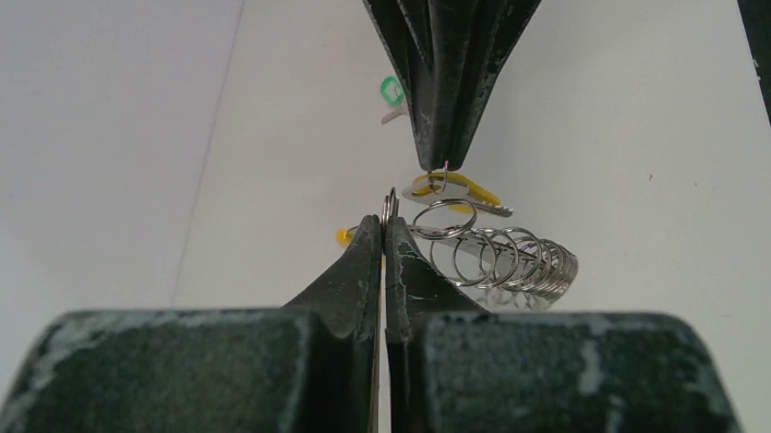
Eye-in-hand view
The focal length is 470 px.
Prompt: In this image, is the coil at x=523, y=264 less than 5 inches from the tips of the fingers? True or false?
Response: true

